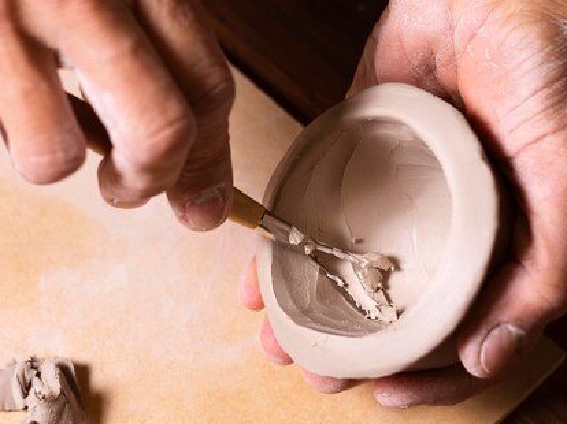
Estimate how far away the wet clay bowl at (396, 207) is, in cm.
46.8
